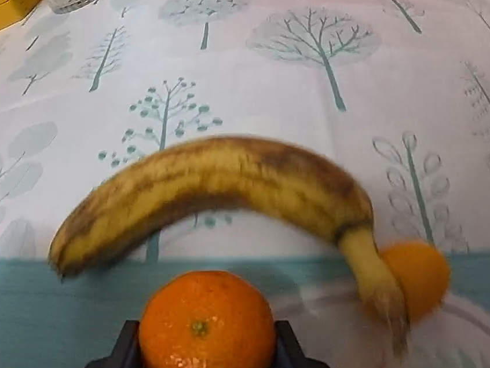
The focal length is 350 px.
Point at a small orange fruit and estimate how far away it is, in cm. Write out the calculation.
Position in the image: (206, 336)
Edge pixels: (139, 339), (274, 339)
Size in the image = 274 - 139 = 135 px
Physical size: about 4.2 cm
Depth = focal length * physical size / size in the image = 350 * 4.2 / 135 = 10.9 cm
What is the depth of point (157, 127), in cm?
19.8
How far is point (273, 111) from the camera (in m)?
0.19
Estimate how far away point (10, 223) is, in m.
0.19
